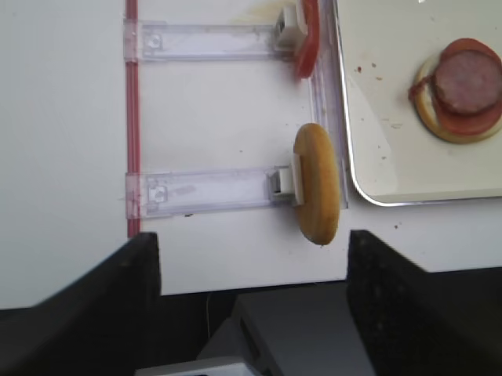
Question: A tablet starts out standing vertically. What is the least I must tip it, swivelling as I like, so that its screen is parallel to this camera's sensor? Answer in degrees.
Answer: 81

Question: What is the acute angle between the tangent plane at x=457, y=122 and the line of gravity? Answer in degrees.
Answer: 57

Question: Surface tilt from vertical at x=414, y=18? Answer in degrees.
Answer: 89

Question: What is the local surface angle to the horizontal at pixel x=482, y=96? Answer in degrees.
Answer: 7

